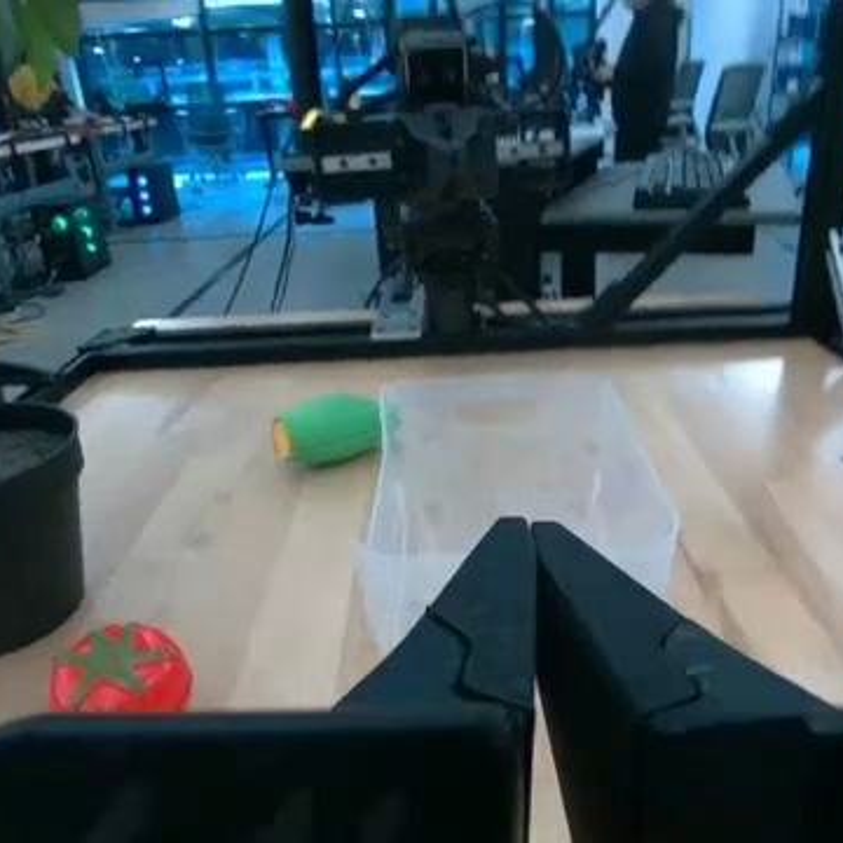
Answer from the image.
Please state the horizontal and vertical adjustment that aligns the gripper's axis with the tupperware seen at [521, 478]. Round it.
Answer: 2 cm to the right; 14 cm down.
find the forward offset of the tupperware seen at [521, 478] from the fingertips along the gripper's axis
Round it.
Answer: 36 cm.
